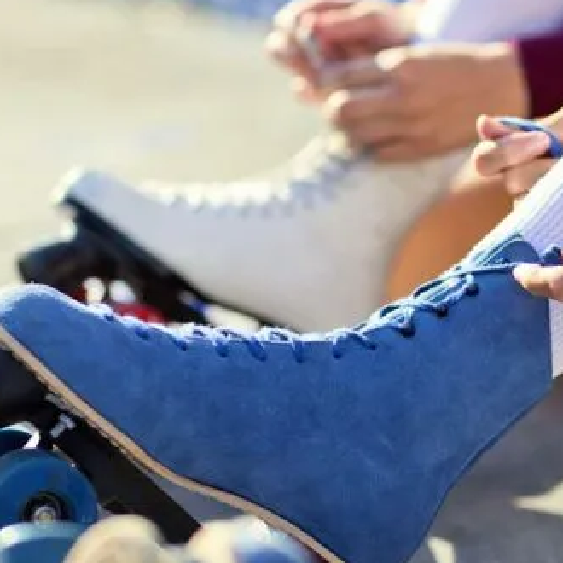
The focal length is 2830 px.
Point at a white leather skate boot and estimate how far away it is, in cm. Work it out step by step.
Position in the image: (277, 231)
Edge pixels: (62, 203), (444, 190)
Size in the image = √((444 − 62)² + (203 − 190)²) = 382 px
Actual size ≈ 23.8 cm
Depth = focal length × actual size / size in the image = 2830 × 23.8 / 382 = 176.3 cm
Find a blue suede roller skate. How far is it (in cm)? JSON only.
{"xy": [270, 406], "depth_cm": 133.5}
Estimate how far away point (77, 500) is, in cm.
131.0
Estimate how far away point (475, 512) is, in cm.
169.5
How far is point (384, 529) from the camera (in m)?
1.355
